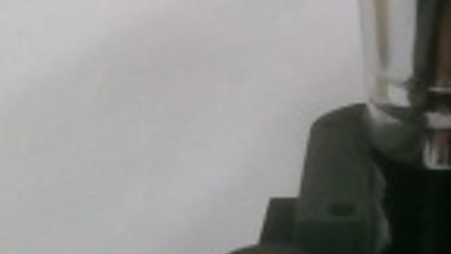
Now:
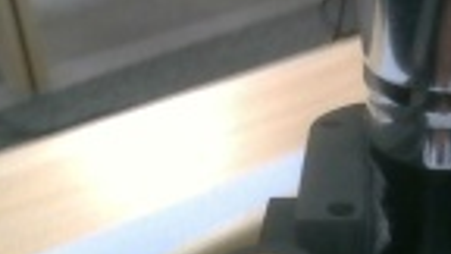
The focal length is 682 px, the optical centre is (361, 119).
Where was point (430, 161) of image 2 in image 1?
moved
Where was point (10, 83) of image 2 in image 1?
out of view
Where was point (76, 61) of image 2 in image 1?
out of view
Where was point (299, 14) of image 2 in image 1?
out of view
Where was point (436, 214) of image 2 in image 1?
on the gripper
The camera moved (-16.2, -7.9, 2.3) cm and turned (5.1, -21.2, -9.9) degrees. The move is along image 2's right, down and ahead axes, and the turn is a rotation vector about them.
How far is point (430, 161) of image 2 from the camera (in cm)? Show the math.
Match in image 1: it moved, so can't triangulate
Estimated depth ≈ 8.1 cm
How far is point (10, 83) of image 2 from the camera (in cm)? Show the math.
Match in image 1: out of view, so can't triangulate
Estimated depth ≈ 139.7 cm
